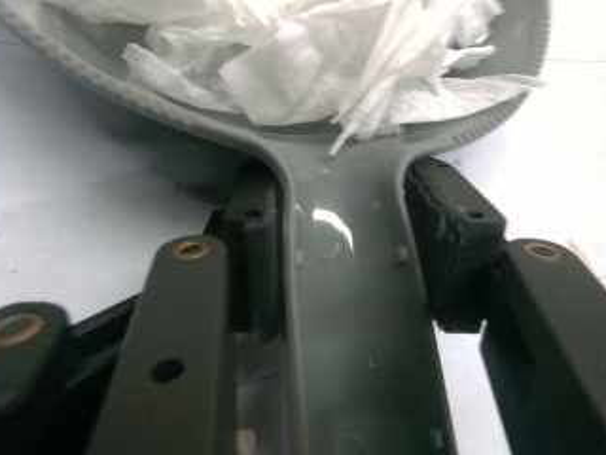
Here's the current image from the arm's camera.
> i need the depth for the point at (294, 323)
7.8 cm
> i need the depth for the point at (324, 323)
8.0 cm
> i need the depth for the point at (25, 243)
9.3 cm
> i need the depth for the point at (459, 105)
10.5 cm
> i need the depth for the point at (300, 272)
8.4 cm
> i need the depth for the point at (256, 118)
10.3 cm
